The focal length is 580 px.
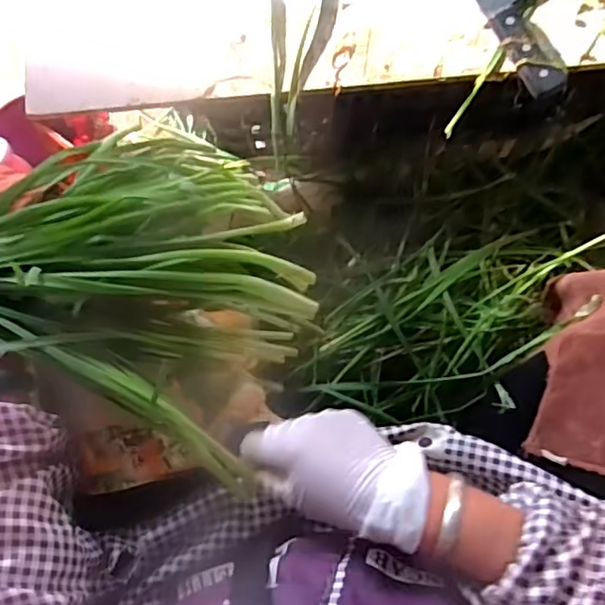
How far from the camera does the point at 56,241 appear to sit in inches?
15.54

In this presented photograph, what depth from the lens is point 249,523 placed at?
0.444 m

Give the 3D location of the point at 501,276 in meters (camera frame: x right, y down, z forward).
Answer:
(0.239, -0.025, 0.760)

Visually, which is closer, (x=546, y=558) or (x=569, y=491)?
(x=546, y=558)

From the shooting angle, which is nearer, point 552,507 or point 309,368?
point 552,507

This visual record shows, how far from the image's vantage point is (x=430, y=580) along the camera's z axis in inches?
15.18

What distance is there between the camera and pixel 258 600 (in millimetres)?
357

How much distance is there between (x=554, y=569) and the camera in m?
0.339

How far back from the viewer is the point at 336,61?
2.182 feet

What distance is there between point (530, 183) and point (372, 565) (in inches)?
23.17

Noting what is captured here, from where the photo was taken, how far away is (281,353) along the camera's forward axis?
48.9 cm

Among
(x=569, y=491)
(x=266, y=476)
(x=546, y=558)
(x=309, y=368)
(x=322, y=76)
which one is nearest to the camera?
(x=546, y=558)

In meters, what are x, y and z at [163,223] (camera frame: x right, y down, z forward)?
(-0.105, -0.056, 0.428)

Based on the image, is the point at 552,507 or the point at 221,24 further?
the point at 221,24

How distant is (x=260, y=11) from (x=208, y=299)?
1.316 ft

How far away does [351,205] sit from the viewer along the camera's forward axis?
2.585 feet

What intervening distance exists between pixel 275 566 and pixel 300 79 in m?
0.503

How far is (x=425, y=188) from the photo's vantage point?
0.796 meters

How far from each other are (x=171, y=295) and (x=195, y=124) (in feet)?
2.046

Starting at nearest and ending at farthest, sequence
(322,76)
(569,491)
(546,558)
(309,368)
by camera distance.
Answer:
(546,558)
(569,491)
(322,76)
(309,368)

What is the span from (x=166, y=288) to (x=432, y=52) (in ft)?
1.343

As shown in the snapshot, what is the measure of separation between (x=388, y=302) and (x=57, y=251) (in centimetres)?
43.0

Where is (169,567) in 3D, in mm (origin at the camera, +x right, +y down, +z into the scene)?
(-107, 213, 431)
